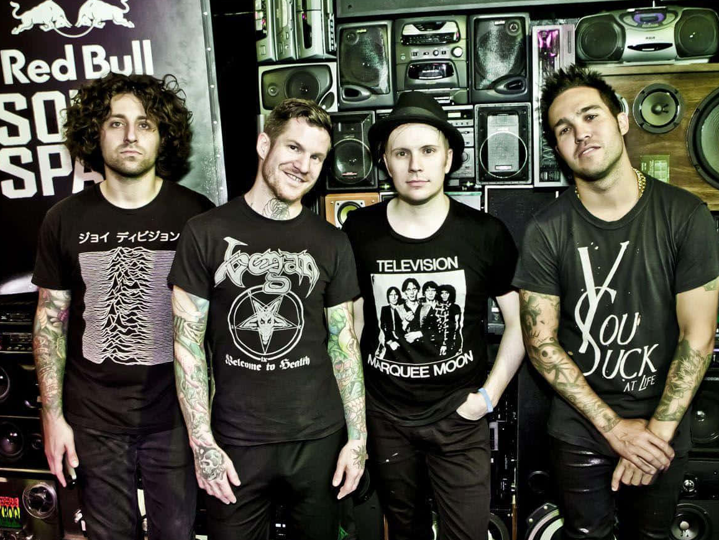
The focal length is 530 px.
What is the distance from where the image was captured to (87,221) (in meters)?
1.90

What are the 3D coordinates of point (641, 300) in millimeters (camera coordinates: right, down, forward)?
(961, 104, 1783)

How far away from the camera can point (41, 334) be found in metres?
1.92

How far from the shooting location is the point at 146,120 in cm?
201

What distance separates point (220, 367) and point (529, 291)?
3.59 ft

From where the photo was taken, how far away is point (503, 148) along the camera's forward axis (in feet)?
7.96

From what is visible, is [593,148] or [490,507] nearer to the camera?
[593,148]

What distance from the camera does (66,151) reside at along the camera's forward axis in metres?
2.50

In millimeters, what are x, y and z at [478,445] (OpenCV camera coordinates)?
(434, 640, 1923)

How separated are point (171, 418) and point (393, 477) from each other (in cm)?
84

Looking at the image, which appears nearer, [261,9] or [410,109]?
[410,109]

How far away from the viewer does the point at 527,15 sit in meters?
2.42

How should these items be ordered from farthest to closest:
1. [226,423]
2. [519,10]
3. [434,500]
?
[519,10] → [434,500] → [226,423]

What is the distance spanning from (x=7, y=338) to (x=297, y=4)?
2080 millimetres

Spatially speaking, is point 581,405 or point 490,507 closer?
point 581,405

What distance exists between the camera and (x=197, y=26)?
2428 mm

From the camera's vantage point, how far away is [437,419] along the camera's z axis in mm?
1881

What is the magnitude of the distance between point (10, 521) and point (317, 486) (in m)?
1.85

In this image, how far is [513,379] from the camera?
7.84 feet

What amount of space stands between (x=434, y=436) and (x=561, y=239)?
0.83 meters

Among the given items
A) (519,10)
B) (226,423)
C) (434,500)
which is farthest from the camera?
(519,10)

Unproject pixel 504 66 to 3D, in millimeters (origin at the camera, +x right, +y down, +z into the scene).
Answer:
(676, -948, 2435)

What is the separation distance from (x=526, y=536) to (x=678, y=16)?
2425mm
